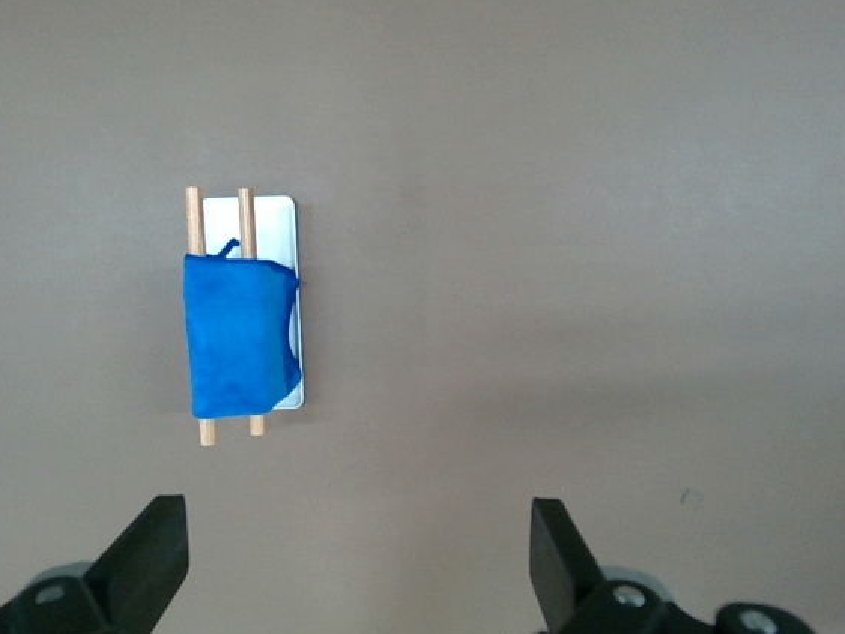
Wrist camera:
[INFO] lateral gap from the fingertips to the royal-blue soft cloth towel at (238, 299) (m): left by 0.14
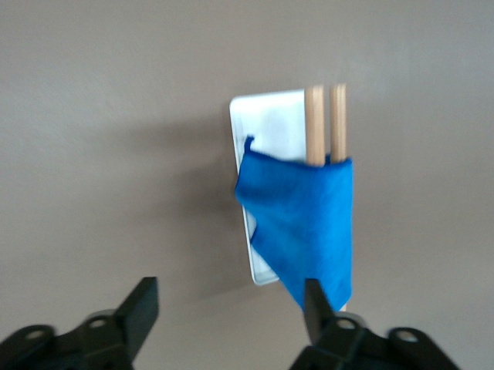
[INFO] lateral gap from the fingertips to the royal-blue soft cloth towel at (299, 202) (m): right by 0.05
